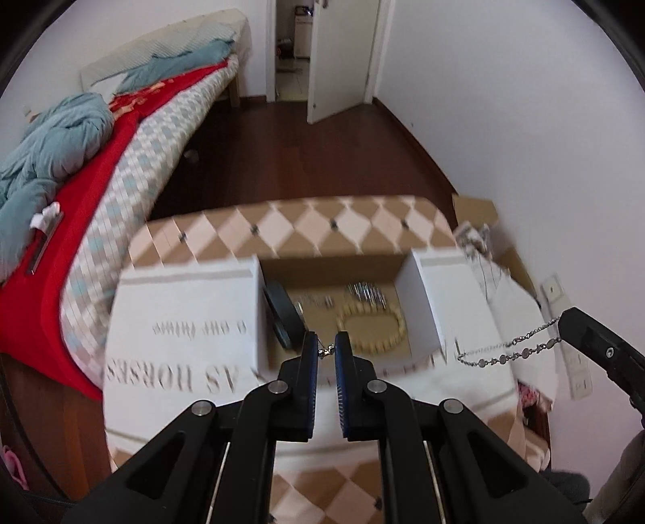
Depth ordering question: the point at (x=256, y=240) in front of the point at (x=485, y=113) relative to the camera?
Yes

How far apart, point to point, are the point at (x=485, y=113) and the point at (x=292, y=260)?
111.4cm

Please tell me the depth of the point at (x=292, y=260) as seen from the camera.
26.5cm

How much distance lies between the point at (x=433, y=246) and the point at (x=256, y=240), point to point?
27.9cm

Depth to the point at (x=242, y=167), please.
117.0cm

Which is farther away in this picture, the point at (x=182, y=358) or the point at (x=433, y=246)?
The point at (x=433, y=246)

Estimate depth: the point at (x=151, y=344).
25.5cm

